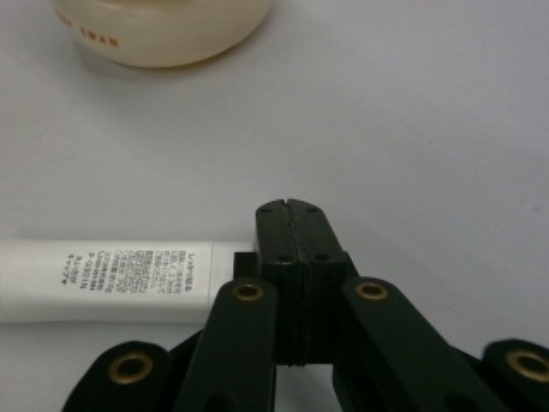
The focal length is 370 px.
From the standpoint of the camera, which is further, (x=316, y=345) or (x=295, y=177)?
(x=295, y=177)

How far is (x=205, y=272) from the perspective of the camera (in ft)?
0.292

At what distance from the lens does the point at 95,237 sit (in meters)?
0.123

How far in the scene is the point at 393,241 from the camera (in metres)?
0.124

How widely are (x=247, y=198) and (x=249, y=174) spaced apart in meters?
0.010

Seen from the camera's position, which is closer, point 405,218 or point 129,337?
point 129,337

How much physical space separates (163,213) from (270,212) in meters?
0.049

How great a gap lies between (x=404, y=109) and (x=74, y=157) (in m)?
0.131

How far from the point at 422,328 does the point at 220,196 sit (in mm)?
85

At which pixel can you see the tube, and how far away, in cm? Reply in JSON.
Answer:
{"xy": [78, 278], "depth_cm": 10.5}

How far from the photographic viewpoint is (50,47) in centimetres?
17.2

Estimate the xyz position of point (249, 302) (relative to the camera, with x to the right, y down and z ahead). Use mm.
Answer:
(-5, 17, 67)

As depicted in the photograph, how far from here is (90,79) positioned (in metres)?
0.161

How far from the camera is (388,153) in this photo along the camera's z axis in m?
0.141

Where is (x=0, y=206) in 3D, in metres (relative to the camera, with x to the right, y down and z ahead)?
(-0.099, 0.000, 0.129)

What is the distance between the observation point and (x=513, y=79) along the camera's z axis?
0.527 feet

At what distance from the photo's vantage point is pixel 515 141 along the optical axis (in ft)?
0.474

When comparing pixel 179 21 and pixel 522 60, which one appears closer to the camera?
pixel 179 21
